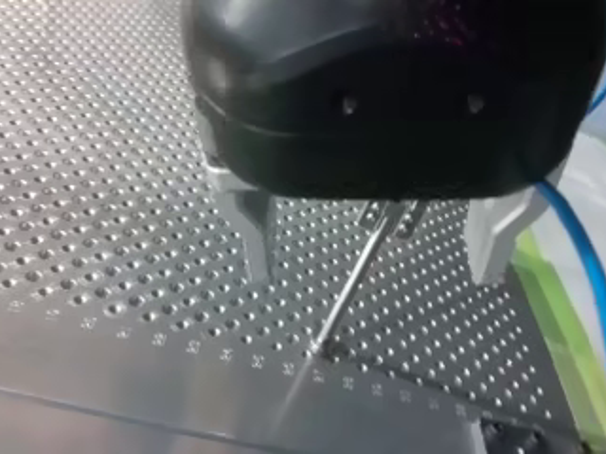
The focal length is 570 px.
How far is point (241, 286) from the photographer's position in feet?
1.321

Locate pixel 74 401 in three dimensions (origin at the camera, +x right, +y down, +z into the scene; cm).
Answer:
(-11.5, 8.9, 29.6)

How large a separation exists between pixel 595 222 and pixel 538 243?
167 mm

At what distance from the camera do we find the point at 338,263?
45.2 cm

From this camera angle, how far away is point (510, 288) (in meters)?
0.505

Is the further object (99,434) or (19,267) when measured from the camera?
(19,267)

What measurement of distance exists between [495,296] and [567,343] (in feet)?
0.227

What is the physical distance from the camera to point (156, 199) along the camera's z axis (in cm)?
44.2

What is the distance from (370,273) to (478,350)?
3.99 inches

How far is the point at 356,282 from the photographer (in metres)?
0.342

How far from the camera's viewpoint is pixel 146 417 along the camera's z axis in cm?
30.1

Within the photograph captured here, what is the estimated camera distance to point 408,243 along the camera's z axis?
509 mm

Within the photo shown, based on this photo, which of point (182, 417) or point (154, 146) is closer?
point (182, 417)

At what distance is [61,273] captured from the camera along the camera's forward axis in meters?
0.358

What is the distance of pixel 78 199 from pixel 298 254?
162 millimetres

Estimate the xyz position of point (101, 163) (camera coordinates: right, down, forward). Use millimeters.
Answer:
(-155, -49, 454)

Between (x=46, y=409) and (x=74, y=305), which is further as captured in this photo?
(x=74, y=305)

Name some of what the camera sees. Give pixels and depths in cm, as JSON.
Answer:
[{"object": "thin upright metal post", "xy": [353, 284], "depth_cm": 34.2}]
